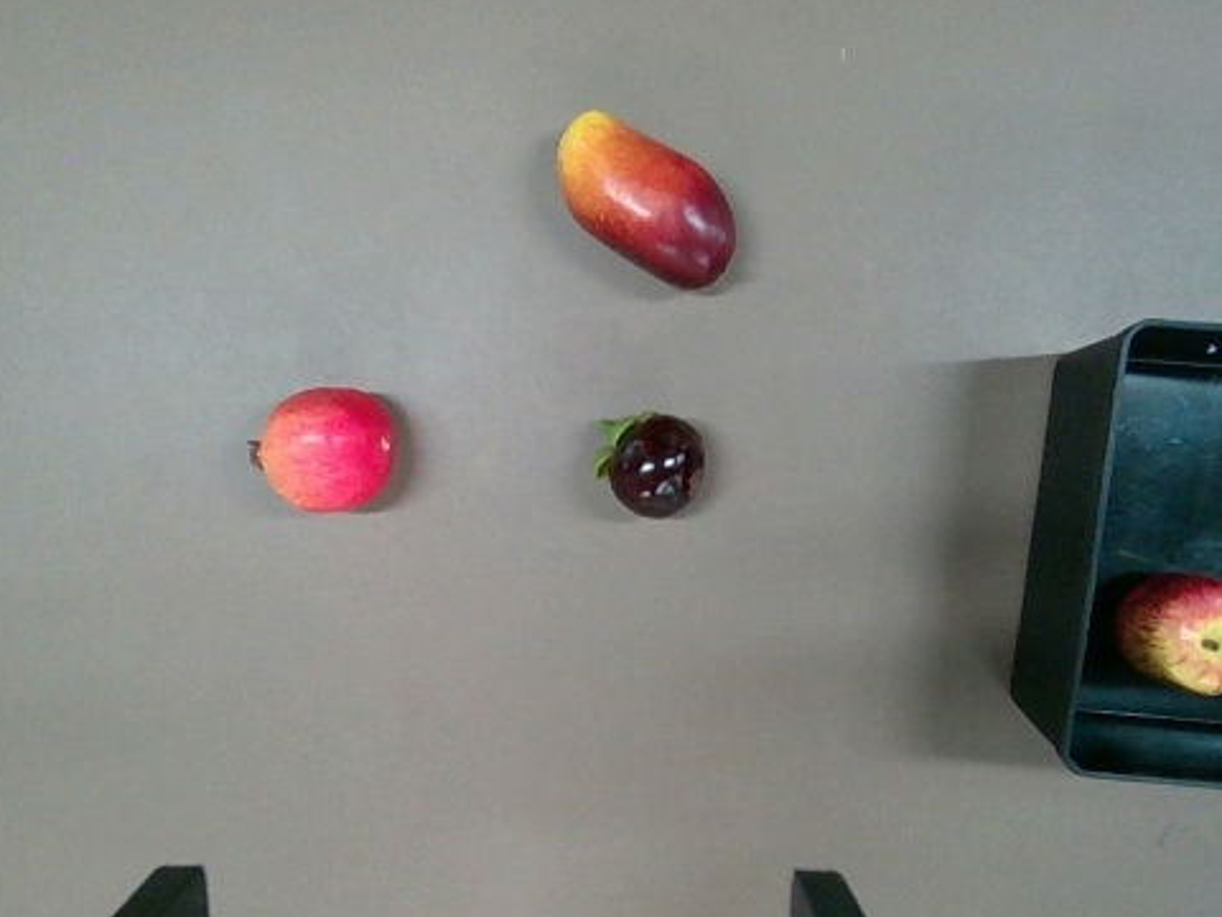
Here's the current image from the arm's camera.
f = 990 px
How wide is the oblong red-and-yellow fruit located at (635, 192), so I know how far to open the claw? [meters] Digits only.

0.061

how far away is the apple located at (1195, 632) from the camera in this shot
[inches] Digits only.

21.6

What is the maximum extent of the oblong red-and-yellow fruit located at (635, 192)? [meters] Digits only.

0.116

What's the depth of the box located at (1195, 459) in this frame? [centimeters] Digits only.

60.1

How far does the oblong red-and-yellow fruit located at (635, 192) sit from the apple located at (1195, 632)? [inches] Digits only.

15.7

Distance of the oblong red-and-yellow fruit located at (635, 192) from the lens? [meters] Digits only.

0.547

